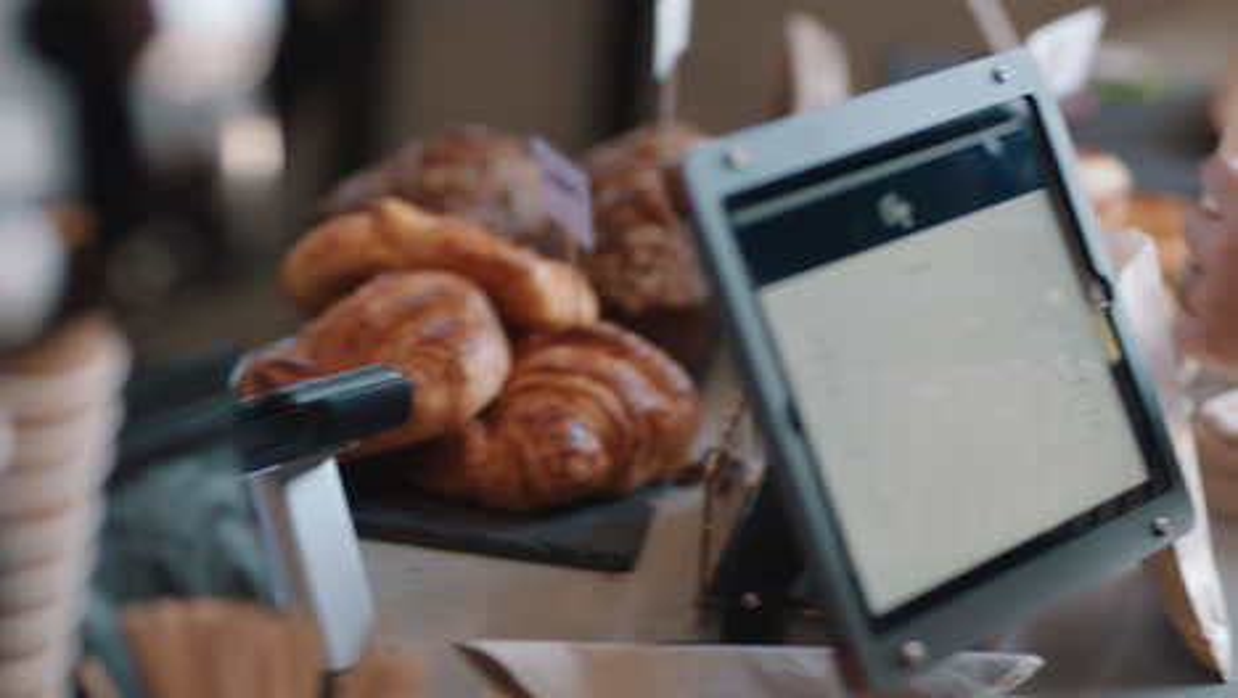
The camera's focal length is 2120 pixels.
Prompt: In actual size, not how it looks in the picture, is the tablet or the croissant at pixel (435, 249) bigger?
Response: The tablet.

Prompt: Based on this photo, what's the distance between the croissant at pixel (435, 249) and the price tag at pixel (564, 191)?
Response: 0.190 meters.

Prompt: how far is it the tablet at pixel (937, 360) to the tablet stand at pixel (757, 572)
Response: 0.192 meters.

